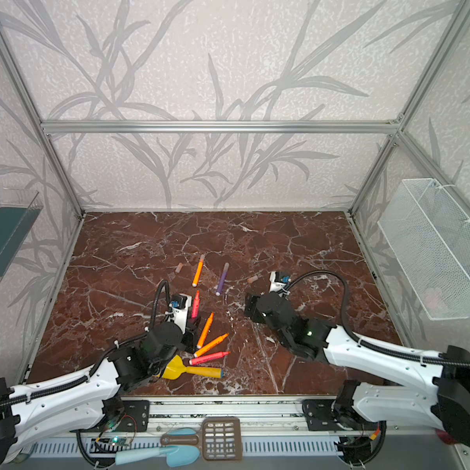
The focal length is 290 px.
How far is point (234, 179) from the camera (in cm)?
116.4
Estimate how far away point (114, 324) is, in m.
0.919
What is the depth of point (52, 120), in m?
0.958
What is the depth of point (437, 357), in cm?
45.6
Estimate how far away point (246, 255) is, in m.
1.095
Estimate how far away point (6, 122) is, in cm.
83.0
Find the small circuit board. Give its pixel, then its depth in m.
(118, 440), 0.718 m
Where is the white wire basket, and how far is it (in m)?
(445, 278), 0.785 m
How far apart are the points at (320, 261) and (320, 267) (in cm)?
2.9
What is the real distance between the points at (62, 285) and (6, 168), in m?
0.418
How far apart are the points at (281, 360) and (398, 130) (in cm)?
84.1
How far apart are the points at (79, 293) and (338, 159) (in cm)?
106.6
